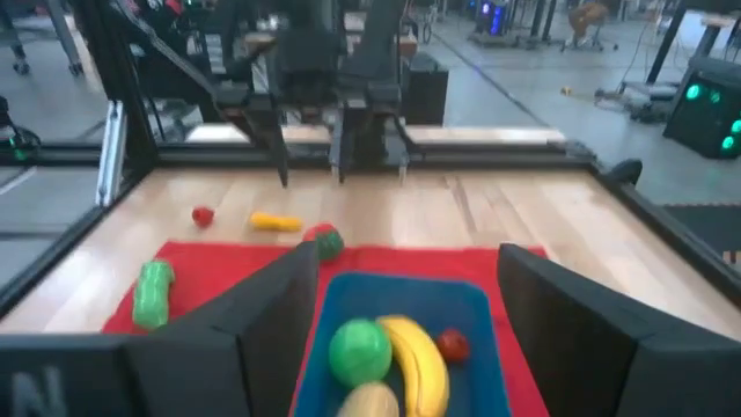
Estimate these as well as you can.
From where the picture was taken, the banana seen at (418, 361) is about 28 centimeters away.
The 3D distance between the banana seen at (418, 361) and the green ball seen at (360, 350) comes to 5 centimeters.
The width across the green ball seen at (360, 350) works out to 5 centimeters.
